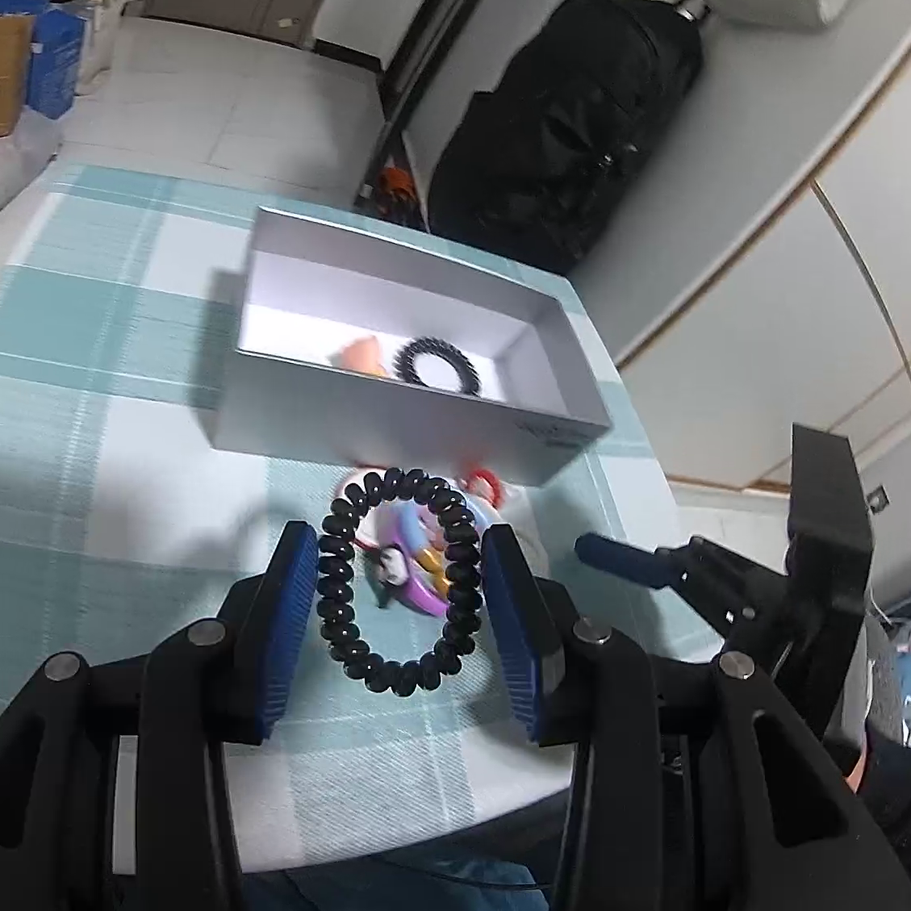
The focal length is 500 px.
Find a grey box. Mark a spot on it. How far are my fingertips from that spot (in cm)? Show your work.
Where the fingertips would meet: pixel (394, 546), depth ≈ 13.1 cm
Grey box: pixel (323, 287), depth ≈ 26.1 cm
Ahead = object depth - fingertip depth = 26.1 - 13.1 = 13.0 cm
Right of the fingertips ≈ -3.9 cm
Down from the fingertips ≈ -10.5 cm
Distance = sqrt(ahead^2 + right^2 + down^2) = sqrt(13.0^2 + (-3.9)^2 + (-10.5)^2) = 17.2 cm
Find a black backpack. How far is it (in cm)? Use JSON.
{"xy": [542, 156], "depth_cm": 49.1}
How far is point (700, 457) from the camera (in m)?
0.837
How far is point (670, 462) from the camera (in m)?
0.834
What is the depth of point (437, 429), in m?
0.213
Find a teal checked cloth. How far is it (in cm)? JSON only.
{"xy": [81, 516], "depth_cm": 16.2}
